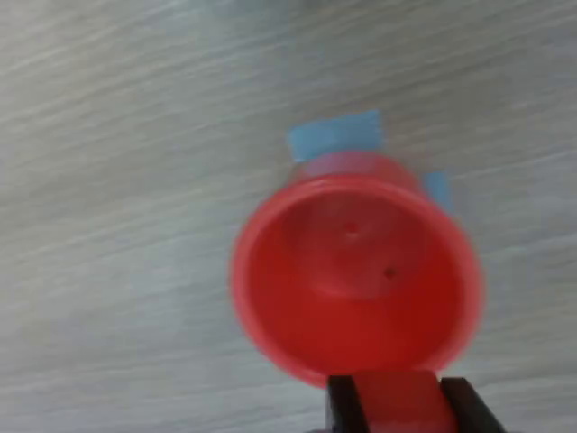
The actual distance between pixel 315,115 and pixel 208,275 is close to 10.6 cm.
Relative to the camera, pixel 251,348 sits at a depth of 31.6 cm.
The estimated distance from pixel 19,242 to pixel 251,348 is 14.4 cm.
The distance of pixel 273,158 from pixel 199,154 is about 3.8 cm.
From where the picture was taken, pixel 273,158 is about 27.3 cm away.
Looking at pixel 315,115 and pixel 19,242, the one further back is pixel 19,242.
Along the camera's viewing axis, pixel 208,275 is 30.3 cm out.
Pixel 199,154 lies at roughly 27.8 cm from the camera.
